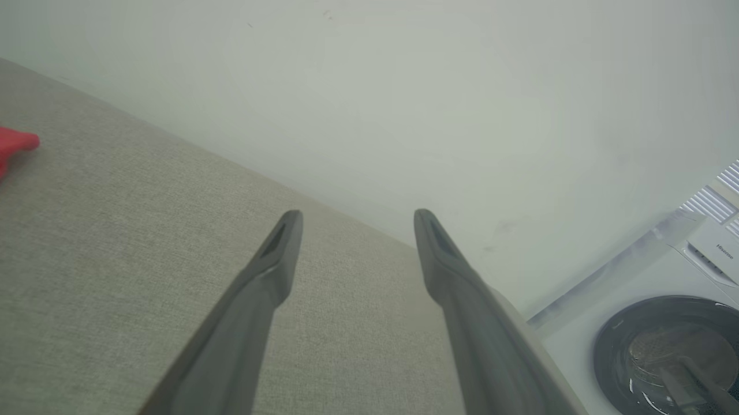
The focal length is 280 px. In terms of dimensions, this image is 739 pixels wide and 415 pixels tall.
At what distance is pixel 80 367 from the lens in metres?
0.151

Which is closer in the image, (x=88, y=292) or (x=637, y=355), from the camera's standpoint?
(x=88, y=292)

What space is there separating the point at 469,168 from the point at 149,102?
715 millimetres

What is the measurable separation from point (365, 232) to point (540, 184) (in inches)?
23.00

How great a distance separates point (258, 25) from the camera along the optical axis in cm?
49.3

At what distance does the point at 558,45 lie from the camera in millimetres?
597

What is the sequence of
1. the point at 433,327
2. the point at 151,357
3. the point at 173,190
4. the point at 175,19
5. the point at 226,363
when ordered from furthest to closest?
the point at 175,19 > the point at 433,327 > the point at 173,190 > the point at 151,357 > the point at 226,363

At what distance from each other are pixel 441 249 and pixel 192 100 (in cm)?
61.8

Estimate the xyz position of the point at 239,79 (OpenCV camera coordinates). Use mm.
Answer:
(-243, -228, 535)

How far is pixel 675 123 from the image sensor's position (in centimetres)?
73.6

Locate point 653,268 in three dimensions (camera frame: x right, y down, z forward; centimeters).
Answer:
(109.9, 26.7, 102.4)

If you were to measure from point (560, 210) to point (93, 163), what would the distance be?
3.452 feet

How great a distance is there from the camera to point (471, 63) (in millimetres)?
588

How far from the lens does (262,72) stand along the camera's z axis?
535mm

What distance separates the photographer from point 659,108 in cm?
71.1

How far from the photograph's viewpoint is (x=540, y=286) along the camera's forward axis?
1057mm

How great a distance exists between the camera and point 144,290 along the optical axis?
203 millimetres

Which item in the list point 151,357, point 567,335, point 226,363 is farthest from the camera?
point 567,335

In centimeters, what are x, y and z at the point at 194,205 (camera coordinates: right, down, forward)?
(-18.3, 0.7, 29.7)

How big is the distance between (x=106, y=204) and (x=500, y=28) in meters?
0.688

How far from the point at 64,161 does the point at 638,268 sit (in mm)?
1593

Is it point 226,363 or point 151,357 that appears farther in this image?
point 151,357

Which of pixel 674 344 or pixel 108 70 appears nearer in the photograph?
pixel 108 70
